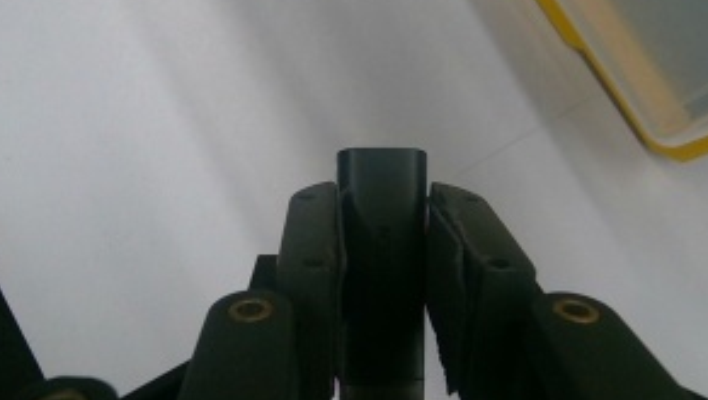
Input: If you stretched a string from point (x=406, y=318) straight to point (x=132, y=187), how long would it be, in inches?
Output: about 7.4 in
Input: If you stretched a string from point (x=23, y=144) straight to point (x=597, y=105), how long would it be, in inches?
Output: about 11.1 in
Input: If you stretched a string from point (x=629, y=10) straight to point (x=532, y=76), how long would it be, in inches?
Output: about 2.0 in
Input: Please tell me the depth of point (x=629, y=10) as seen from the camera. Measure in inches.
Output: about 9.6 in
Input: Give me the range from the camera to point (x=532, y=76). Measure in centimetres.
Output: about 27.1 cm
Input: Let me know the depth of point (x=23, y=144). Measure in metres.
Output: about 0.243 m
